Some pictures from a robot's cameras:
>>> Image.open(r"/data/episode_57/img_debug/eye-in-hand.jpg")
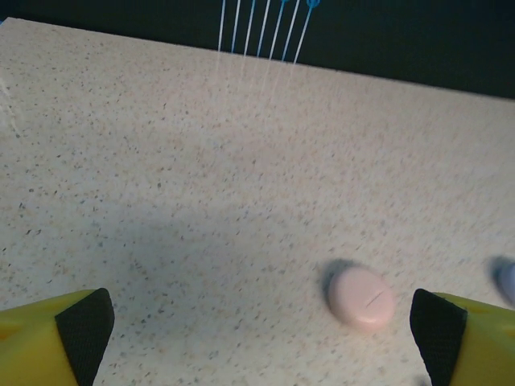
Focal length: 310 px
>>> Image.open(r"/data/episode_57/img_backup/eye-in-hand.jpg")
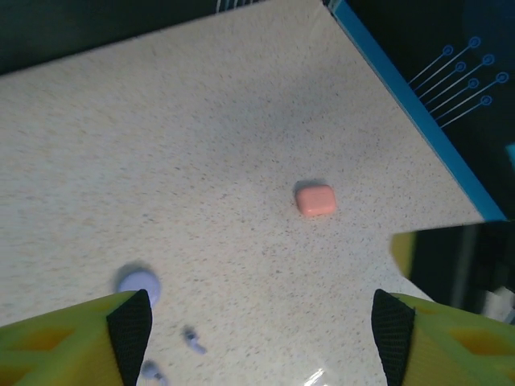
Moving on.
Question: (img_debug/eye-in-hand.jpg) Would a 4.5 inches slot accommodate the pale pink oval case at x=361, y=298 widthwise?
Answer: yes

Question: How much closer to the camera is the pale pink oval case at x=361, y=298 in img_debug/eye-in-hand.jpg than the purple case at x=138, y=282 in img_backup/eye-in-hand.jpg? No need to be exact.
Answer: 5 inches

